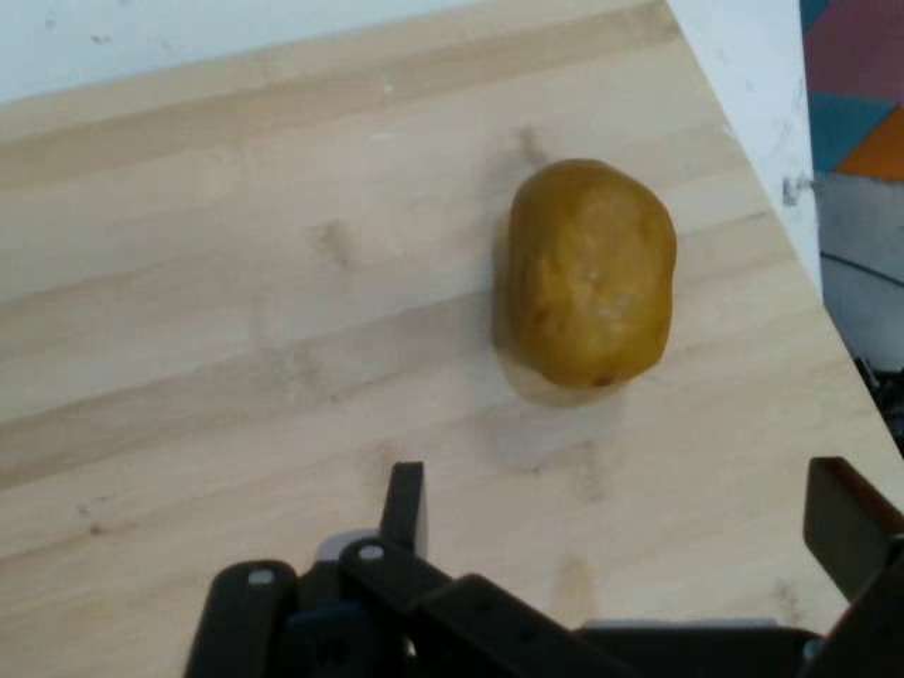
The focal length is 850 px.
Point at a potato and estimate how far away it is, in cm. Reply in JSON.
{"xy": [589, 273], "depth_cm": 30.2}
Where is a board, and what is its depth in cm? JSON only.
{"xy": [213, 312], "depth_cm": 34.1}
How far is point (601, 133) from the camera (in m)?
0.388
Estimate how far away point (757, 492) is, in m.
0.336
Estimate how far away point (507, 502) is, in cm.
32.5
